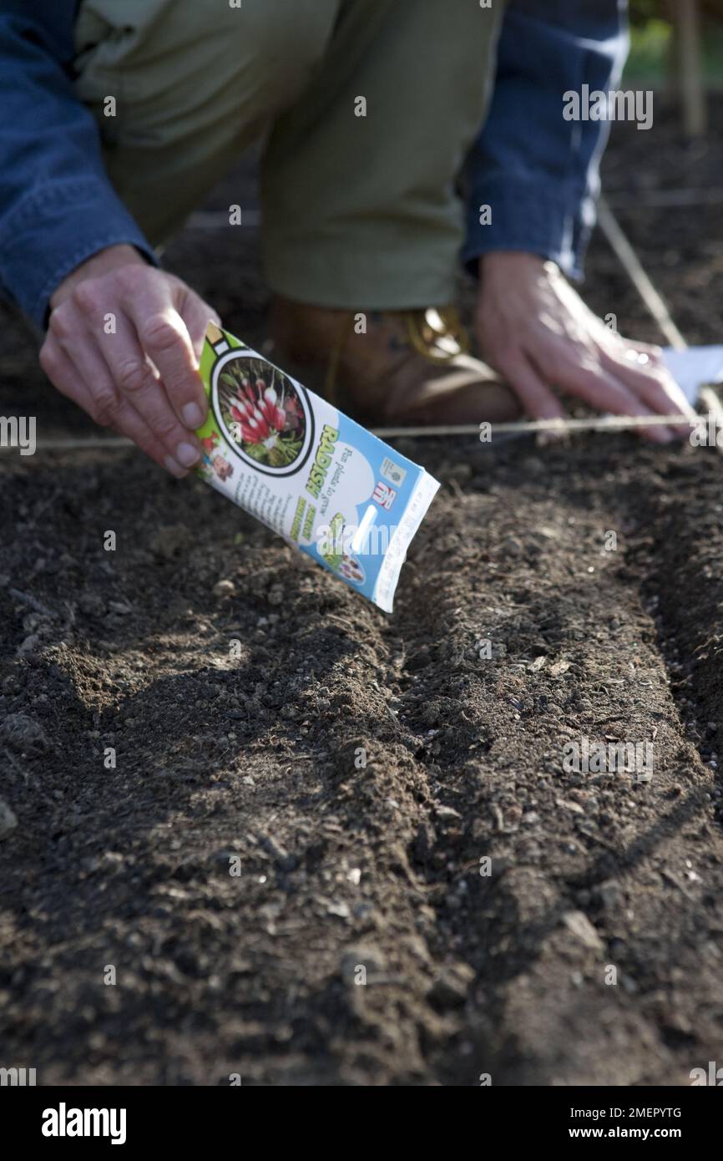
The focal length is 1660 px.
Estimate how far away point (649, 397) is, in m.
1.21
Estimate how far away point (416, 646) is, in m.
1.00
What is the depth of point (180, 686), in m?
0.95
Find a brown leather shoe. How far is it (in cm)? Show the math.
Position in the image: (387, 366)
Endpoints: (271, 331), (518, 401)
Apparent span = sqrt((518 - 271)^2 + (401 - 331)^2) = 257 px
Real span: about 19.0 cm
Depth = focal length * real span / apparent span = 1660 * 19.0 / 257 = 122.7 cm
